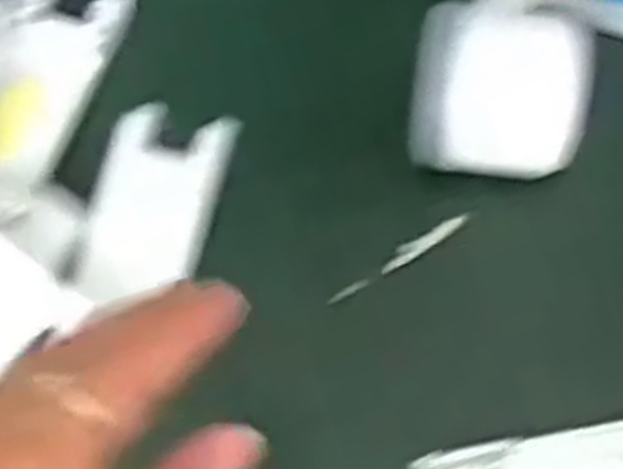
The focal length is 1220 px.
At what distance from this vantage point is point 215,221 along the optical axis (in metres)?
0.451

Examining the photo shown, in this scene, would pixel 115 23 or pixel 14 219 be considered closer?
pixel 14 219

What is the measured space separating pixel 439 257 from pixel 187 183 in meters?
0.097

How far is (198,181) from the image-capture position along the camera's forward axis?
453 mm

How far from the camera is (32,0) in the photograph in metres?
0.483

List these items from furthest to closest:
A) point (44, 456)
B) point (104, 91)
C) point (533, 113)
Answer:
point (104, 91)
point (533, 113)
point (44, 456)

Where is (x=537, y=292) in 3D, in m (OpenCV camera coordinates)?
(0.082, 0.021, 0.443)

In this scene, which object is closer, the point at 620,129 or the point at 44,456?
the point at 44,456

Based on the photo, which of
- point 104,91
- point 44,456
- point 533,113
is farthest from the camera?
point 104,91

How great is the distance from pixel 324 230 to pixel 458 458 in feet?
0.320

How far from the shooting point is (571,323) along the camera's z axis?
439 mm

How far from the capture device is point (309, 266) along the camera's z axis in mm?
447

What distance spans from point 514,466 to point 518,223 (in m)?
0.091

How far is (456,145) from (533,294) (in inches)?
2.45

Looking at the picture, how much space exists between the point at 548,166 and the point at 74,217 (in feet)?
0.563

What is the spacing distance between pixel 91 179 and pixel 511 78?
15.8cm

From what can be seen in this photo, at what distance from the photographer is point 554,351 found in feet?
1.432

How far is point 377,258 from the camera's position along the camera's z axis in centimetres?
44.7

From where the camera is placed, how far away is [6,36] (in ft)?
1.542

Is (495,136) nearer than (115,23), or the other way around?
(495,136)

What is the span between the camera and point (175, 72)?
47.3 cm

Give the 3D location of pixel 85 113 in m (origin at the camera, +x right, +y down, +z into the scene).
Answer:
(-0.085, -0.045, 0.464)

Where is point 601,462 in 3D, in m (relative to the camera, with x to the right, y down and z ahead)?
(0.098, 0.077, 0.409)
